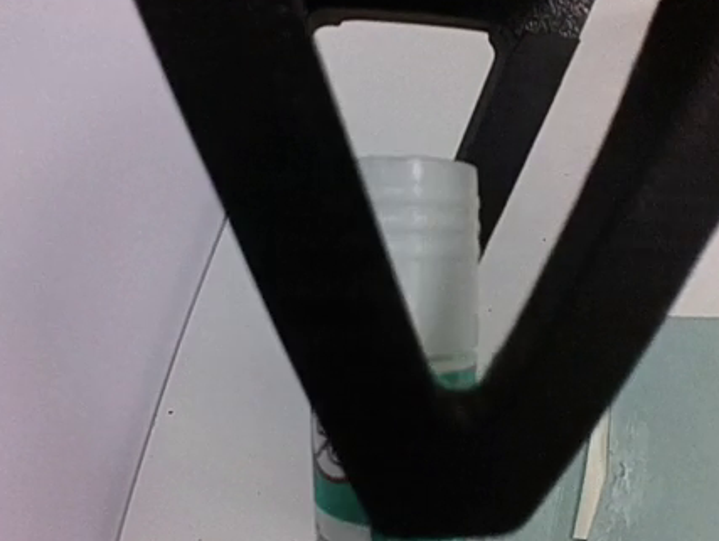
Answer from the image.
Question: Along the viewing direction, how far away is the spot at pixel x=556, y=432 in millimeters? No need to be exact. Just the number.
Answer: 49

Question: How far away does the spot at pixel x=4, y=85 sit from the point where this was shot in millimeters? No need to be exact. Just the number.
Answer: 460

Question: How far back from the lens is the spot at pixel x=238, y=496 in millimeters? No need to be exact. Just the number.
Answer: 466

